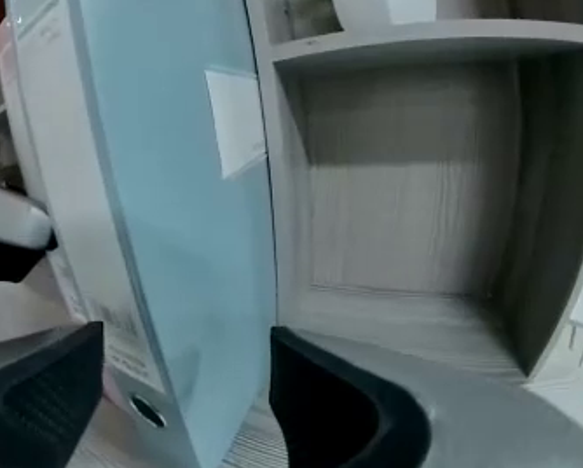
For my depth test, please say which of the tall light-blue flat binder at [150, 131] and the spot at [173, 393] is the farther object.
spot at [173, 393]
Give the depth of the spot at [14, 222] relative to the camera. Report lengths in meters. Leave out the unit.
0.082
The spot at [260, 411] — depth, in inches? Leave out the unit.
8.5
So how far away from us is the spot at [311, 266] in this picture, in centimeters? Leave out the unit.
37.7
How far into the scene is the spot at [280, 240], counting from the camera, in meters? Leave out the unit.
0.227
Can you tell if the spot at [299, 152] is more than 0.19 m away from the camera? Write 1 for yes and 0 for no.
1
